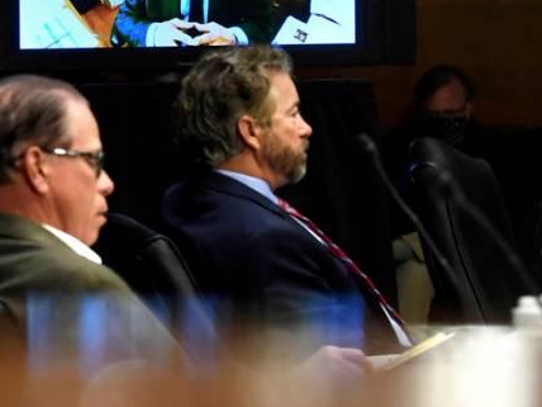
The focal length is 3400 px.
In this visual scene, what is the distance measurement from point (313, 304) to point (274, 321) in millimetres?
74

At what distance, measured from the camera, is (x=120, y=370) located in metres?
0.74

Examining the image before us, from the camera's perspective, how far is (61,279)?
4424 mm

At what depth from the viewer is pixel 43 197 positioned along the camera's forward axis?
487 cm

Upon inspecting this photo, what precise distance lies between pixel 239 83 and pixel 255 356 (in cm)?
573

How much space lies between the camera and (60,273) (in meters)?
4.46

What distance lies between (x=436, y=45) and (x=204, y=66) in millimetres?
5492

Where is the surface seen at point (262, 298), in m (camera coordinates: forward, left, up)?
(5.85, 0.01, -0.16)

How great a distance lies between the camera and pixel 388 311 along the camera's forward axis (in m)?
6.22

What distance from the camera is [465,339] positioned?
487cm

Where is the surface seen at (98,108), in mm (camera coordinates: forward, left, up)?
(9502, 484, 266)

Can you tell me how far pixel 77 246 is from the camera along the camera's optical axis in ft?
16.0

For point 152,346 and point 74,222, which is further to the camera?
point 74,222

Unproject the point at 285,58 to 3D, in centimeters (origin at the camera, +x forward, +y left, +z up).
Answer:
(681, -3, 29)

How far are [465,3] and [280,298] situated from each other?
20.7 ft

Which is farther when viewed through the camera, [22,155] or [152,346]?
[22,155]

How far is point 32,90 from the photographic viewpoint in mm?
5030

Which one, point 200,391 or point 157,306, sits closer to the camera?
point 200,391

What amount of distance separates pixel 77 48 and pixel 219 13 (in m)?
0.44

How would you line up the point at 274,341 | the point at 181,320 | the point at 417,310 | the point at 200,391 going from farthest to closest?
1. the point at 417,310
2. the point at 181,320
3. the point at 274,341
4. the point at 200,391

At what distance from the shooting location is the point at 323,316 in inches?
229

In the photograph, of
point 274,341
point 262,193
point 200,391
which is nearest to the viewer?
point 200,391

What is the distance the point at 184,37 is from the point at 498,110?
2.14 metres
